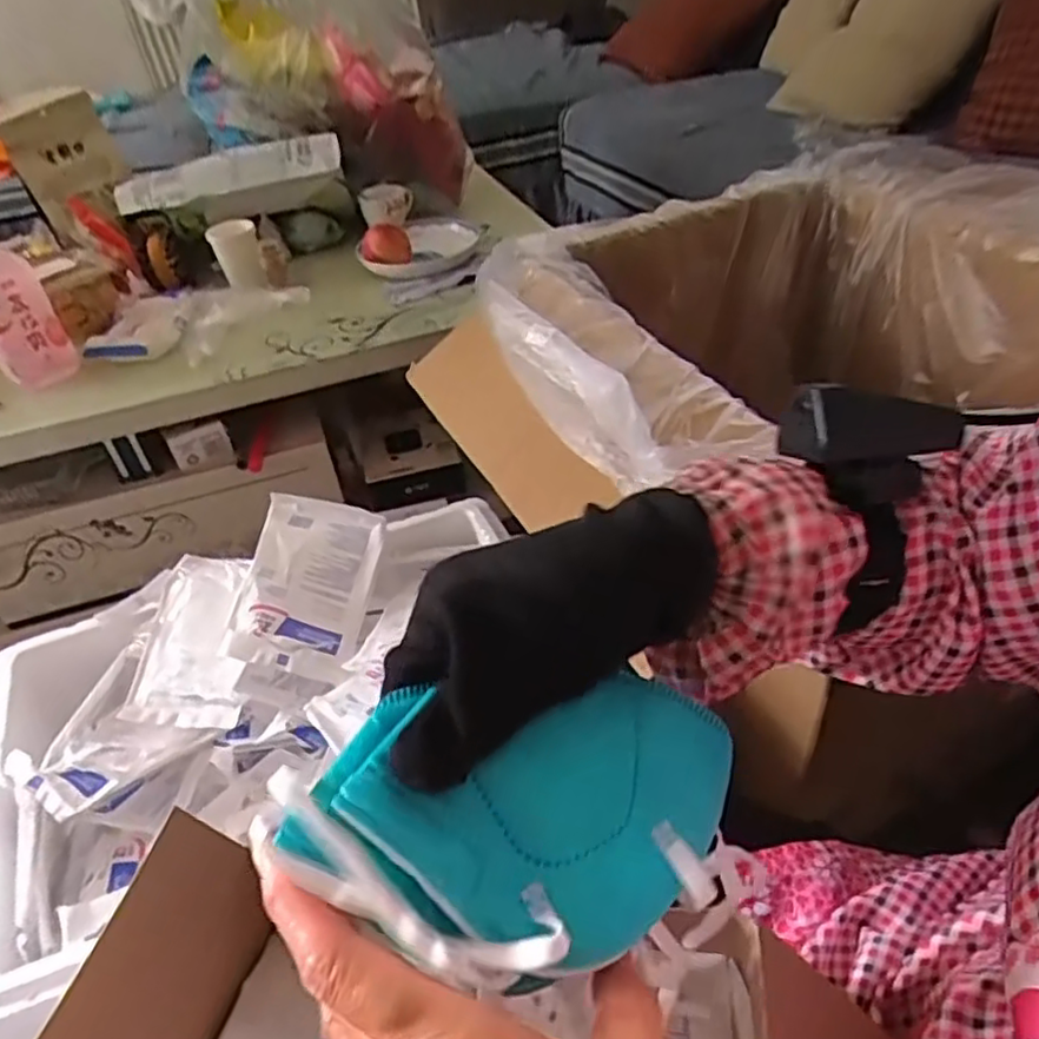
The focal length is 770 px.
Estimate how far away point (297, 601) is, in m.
0.767
